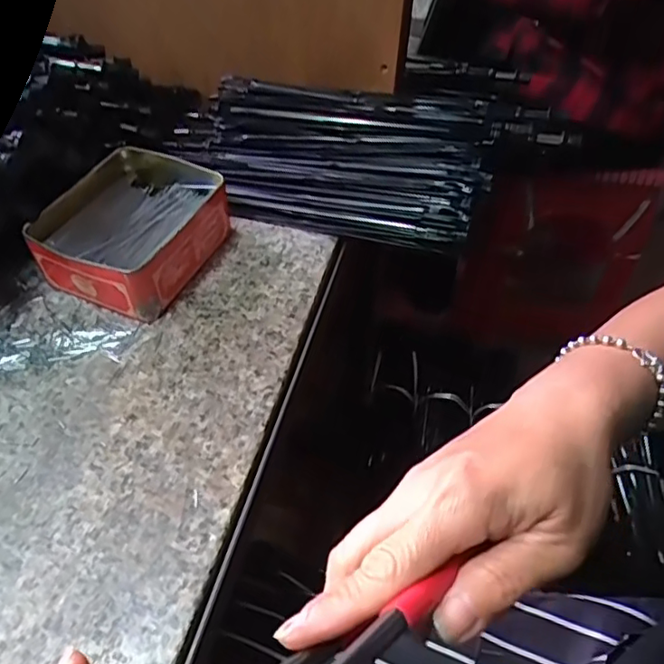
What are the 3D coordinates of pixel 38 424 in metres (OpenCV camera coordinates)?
(-0.176, 0.056, 0.350)

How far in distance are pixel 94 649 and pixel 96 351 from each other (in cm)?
18.2

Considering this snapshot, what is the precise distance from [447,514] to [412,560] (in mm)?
20

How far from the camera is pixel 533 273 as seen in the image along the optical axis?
1.228m

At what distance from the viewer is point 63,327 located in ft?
1.306

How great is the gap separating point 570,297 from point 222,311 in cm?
114.3

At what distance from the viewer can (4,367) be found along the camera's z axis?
37.5cm

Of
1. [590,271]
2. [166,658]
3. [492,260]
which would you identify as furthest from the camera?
[590,271]

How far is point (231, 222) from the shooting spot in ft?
1.530

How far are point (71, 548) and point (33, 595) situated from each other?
0.026 metres

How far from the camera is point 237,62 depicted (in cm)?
60.7

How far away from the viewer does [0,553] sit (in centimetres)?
30.1

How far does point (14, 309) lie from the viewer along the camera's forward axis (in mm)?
408

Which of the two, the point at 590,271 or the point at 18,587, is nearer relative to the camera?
the point at 18,587

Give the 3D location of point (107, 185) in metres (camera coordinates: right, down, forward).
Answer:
(-0.177, -0.115, 0.459)

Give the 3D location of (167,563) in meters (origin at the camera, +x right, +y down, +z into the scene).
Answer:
(-0.084, 0.119, 0.299)

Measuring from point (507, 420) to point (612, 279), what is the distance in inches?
48.95

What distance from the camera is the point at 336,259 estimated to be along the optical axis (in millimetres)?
449

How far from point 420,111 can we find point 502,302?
0.896 metres

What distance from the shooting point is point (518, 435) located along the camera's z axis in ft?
0.749

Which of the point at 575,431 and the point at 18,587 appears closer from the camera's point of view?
the point at 575,431

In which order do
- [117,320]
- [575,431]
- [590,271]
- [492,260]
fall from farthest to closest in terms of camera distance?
[590,271]
[492,260]
[117,320]
[575,431]

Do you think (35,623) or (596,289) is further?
(596,289)
